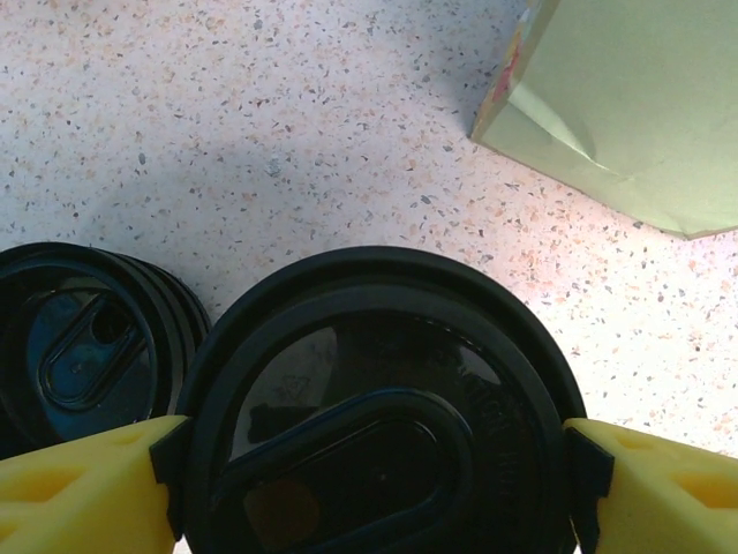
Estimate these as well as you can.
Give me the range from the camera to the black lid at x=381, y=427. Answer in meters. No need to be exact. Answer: 0.08 meters
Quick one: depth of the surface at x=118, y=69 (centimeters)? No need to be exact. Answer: 22 centimeters
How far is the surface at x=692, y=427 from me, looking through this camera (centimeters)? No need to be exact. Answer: 20 centimeters
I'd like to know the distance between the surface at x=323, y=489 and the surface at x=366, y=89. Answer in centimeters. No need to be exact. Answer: 18 centimeters
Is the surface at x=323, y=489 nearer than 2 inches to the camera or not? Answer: No
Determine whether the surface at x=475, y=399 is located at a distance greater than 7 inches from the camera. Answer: No
